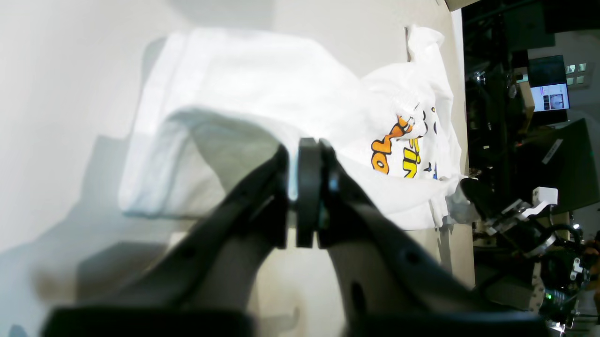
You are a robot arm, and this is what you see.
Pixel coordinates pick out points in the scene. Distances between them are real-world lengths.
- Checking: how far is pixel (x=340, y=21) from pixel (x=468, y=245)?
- They're about 59.9 centimeters apart.
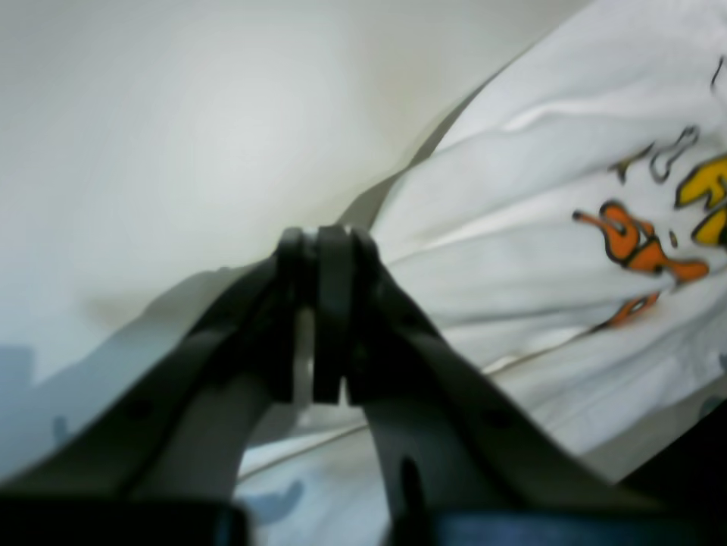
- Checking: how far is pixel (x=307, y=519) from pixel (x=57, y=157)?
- They're about 17.1 centimeters apart.
